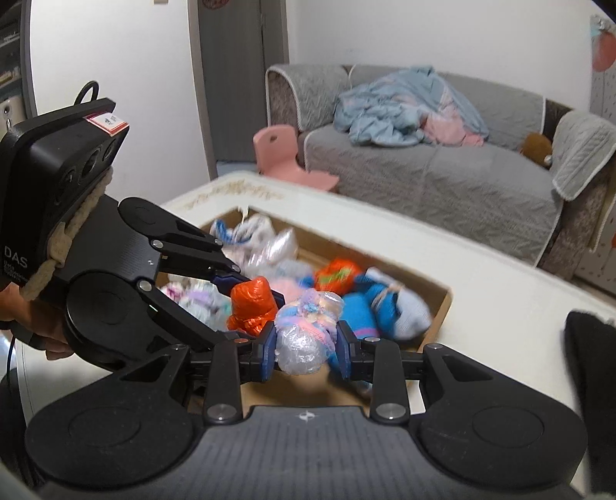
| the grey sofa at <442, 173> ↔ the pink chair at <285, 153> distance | 68.6 centimeters |
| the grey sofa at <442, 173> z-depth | 96.4 centimeters |
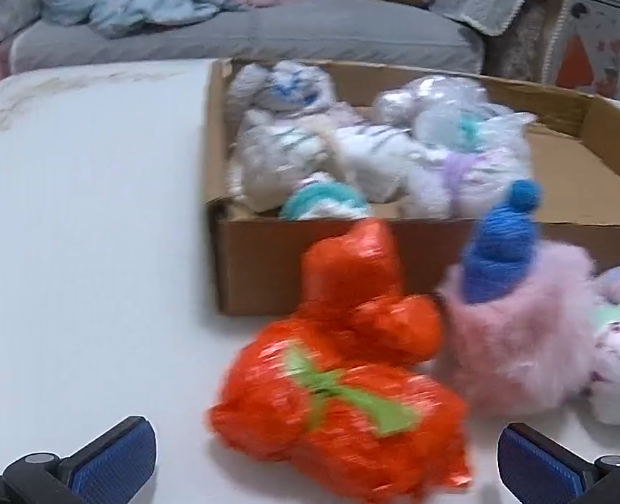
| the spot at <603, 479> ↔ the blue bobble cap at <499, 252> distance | 8.7 centimeters |
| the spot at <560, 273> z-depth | 16.2 centimeters |
